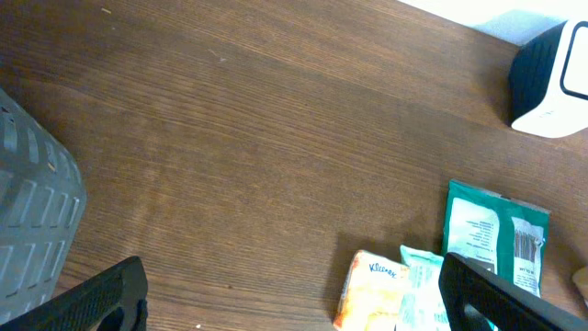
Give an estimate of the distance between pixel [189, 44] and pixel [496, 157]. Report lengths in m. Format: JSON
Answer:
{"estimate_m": 0.401}
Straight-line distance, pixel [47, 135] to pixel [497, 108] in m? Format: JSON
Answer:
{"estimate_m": 0.501}
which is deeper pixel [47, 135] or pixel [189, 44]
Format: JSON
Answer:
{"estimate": "pixel [189, 44]"}
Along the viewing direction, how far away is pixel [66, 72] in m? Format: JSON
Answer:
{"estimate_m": 0.287}
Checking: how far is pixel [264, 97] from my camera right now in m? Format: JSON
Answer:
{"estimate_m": 0.329}
